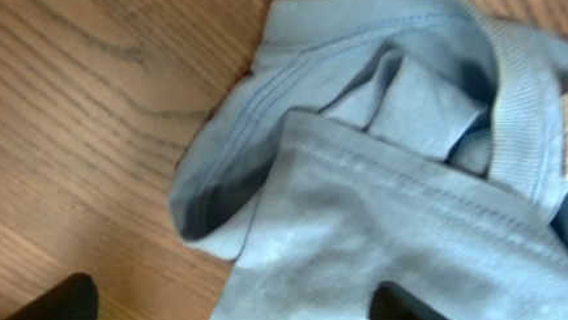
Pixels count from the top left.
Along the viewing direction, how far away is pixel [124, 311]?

around 22.6 cm

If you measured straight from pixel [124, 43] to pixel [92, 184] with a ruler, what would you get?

around 6.9 cm

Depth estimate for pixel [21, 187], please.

around 18.7 cm

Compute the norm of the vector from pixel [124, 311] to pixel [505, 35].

around 21.8 cm

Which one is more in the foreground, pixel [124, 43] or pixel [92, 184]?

pixel [124, 43]

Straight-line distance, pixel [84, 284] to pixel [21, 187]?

around 13.2 cm

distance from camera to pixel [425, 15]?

around 15.4 cm

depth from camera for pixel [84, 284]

around 8.4 cm

